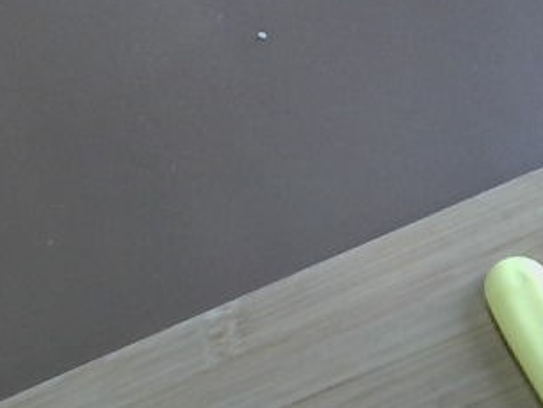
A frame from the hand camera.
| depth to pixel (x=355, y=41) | 12.9 inches |
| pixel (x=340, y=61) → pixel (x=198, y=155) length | 2.6 inches |
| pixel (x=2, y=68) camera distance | 13.5 inches |
